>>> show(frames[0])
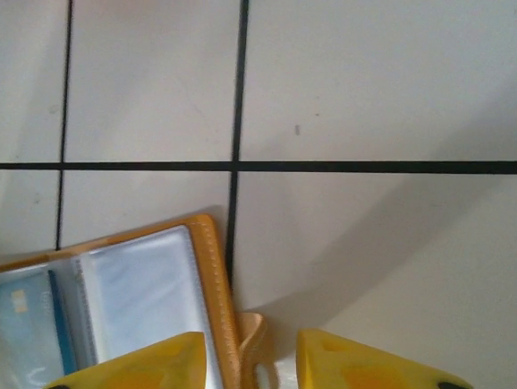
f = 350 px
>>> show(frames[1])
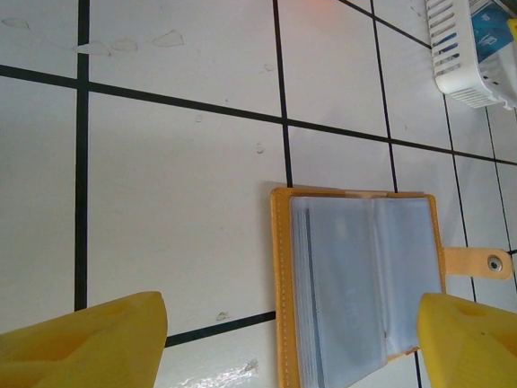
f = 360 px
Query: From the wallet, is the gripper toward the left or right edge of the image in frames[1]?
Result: left
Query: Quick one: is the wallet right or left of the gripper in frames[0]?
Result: left
